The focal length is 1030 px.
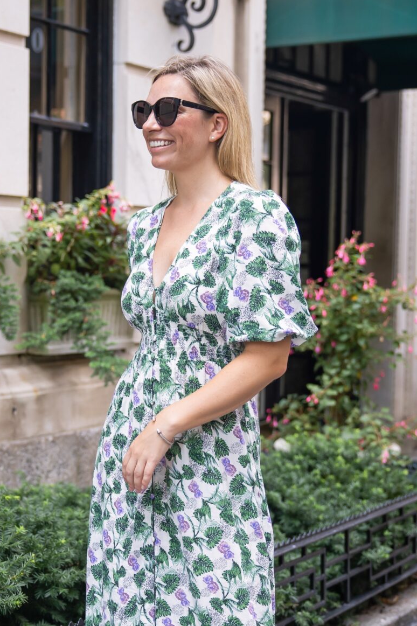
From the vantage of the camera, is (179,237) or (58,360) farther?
(58,360)

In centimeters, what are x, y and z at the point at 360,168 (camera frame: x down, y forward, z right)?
(-133, 967, 141)

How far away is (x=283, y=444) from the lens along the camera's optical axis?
6.57 m

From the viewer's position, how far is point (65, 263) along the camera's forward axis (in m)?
5.34

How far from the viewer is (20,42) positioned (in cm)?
528

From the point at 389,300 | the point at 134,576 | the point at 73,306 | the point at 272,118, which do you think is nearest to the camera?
the point at 134,576

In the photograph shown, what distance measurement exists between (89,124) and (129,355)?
137 centimetres

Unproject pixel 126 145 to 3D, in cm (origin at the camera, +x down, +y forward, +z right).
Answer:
(-97, 603, -48)

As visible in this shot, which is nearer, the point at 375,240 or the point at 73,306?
the point at 73,306

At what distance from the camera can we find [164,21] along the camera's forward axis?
6.28 m

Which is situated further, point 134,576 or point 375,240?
point 375,240

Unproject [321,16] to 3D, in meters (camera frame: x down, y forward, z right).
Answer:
(-2.01, 7.15, 0.77)

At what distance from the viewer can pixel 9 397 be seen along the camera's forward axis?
5295 millimetres

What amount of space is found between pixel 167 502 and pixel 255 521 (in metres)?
0.22

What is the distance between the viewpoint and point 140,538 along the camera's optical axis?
2.56 metres

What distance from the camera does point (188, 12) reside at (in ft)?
21.1

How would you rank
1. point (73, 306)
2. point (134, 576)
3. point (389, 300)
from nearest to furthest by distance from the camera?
point (134, 576)
point (73, 306)
point (389, 300)

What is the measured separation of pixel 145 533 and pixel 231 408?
0.42 meters

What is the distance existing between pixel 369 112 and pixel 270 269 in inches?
302

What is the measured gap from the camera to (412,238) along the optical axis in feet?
31.5

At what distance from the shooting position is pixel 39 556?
11.3 feet

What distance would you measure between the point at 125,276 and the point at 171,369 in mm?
3095

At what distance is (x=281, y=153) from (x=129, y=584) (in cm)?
692
